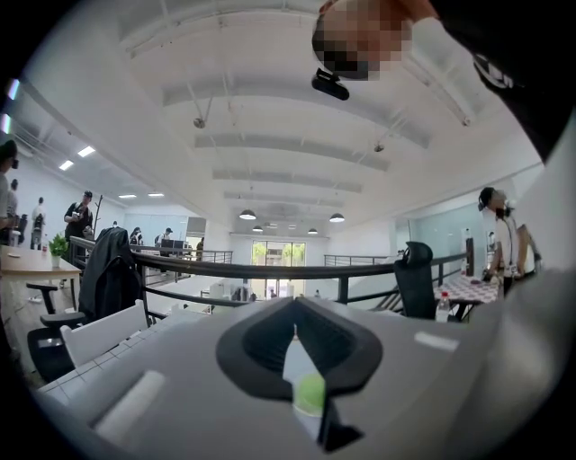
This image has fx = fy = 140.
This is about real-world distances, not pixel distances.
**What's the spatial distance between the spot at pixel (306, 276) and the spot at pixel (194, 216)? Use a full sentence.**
The spot at pixel (306, 276) and the spot at pixel (194, 216) are 18.4 ft apart.

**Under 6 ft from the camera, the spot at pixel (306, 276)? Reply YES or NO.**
YES

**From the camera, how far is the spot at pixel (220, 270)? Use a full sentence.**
In this image, the depth of the spot at pixel (220, 270) is roughly 2.3 ft.

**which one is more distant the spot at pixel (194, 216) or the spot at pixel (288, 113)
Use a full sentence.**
As for the spot at pixel (194, 216) and the spot at pixel (288, 113), the farther away is the spot at pixel (194, 216).

